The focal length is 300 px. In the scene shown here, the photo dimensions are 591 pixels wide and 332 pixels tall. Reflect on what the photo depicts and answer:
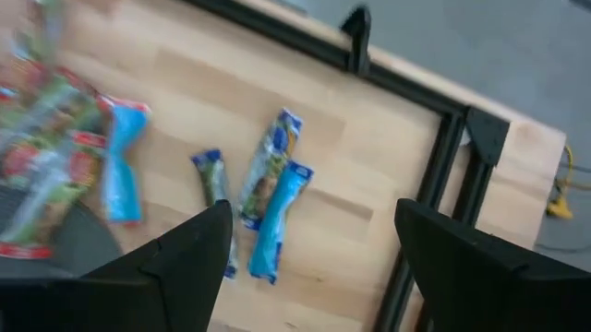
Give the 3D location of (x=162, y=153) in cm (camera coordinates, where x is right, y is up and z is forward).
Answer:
(-13.9, 1.1, 31.9)

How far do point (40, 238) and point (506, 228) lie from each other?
0.520 meters

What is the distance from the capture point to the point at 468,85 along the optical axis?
4.250ft

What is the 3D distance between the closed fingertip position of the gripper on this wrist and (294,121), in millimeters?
236

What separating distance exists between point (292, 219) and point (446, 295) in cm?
26.6

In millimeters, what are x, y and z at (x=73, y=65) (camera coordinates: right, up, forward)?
(-225, 101, 305)

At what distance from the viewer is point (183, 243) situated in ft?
0.234

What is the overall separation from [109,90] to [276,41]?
0.185m

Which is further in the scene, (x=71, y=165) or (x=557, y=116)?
(x=557, y=116)

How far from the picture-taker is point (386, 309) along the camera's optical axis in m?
0.349

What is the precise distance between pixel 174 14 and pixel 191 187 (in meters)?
0.187

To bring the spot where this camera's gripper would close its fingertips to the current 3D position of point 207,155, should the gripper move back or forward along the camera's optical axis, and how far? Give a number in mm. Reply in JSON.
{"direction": "forward", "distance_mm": 199}

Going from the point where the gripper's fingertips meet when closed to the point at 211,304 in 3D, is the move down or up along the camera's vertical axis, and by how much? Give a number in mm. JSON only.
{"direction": "down", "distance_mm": 21}

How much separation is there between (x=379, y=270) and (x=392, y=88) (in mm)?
216

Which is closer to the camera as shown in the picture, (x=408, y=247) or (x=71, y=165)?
(x=408, y=247)

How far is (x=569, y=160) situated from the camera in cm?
136.5

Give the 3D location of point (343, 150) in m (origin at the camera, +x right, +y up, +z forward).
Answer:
(0.058, 0.015, 0.351)

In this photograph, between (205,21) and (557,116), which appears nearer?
(205,21)

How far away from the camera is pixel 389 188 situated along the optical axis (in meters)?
0.359

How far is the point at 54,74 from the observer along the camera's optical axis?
294mm

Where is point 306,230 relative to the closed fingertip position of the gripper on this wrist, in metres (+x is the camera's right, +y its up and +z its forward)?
(0.004, -0.057, 0.235)

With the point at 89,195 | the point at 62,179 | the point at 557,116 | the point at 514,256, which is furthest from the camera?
the point at 557,116

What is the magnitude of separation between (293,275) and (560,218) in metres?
1.561

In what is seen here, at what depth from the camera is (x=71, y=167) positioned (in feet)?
0.936

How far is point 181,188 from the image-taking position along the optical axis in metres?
0.322

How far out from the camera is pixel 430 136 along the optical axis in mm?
367

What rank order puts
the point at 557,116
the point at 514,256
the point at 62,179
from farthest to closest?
the point at 557,116
the point at 62,179
the point at 514,256
